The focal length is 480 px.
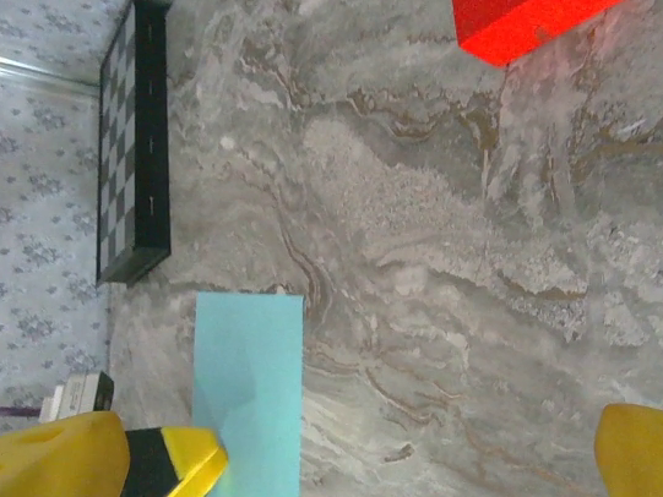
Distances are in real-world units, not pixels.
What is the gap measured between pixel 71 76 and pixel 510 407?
88.5cm

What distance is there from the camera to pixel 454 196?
23.3cm

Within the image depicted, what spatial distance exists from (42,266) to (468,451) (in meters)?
0.757

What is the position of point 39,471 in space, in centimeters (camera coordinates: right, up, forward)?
(-4.4, -3.4, 7.3)

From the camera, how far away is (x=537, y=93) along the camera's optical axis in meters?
0.200

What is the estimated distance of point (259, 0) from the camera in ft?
1.397

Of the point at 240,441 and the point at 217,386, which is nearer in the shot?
the point at 240,441

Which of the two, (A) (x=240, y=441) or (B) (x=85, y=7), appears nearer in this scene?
(A) (x=240, y=441)

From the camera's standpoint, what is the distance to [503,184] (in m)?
0.211

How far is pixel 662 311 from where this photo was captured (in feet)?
0.511

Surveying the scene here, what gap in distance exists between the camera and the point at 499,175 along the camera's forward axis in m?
0.213

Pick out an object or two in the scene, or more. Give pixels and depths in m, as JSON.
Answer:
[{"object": "red block", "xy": [539, 6], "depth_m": 0.175}, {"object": "sheet", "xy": [255, 398], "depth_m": 0.379}]

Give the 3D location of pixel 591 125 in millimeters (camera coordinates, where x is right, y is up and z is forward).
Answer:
(101, 48, 180)

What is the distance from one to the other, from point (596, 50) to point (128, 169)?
54.1 cm

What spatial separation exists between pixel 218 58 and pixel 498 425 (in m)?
0.436

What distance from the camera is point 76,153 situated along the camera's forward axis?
2.704 feet

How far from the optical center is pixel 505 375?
203 mm

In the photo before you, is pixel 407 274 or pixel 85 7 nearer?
pixel 407 274
